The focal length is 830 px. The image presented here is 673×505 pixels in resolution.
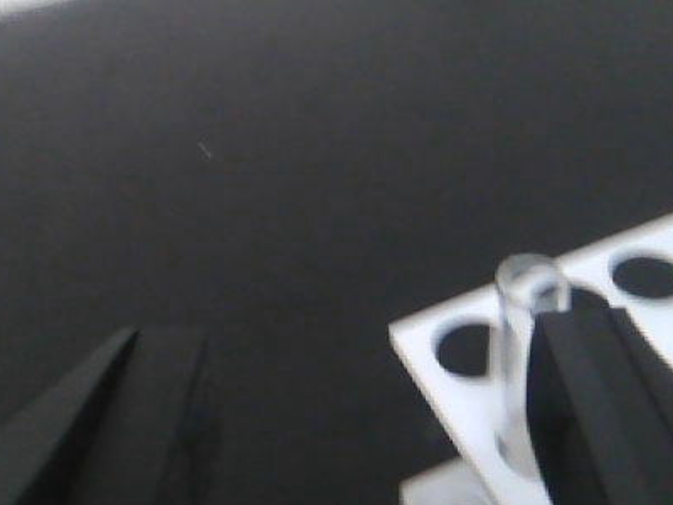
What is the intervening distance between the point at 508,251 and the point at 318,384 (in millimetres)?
120

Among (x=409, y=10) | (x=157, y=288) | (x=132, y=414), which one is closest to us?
(x=132, y=414)

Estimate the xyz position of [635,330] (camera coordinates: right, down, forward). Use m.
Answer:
(0.038, 0.010, 0.106)

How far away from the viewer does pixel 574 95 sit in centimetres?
51.2

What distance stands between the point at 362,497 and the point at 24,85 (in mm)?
404

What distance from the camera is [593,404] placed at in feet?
0.303

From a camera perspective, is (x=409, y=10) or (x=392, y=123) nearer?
(x=392, y=123)

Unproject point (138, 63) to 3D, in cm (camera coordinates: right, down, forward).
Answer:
(-14.1, -13.6, 59.1)

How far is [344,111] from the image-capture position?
51.9 cm

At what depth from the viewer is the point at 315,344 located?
376 millimetres

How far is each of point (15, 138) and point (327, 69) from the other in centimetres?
20.4

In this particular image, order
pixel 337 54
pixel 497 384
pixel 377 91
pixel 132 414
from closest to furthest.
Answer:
pixel 132 414, pixel 497 384, pixel 377 91, pixel 337 54

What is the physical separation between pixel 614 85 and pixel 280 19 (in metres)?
0.257

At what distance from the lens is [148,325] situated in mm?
395

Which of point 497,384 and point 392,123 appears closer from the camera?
point 497,384

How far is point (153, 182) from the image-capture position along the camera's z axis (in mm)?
479

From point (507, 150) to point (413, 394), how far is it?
0.598 feet

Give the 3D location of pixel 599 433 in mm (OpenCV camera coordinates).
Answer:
(27, 19, 88)

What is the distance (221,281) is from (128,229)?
0.070 meters

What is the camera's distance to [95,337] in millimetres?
393

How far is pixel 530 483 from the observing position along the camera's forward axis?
0.686 ft

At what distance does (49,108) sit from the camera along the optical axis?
0.553 m

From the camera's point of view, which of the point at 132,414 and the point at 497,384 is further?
the point at 497,384
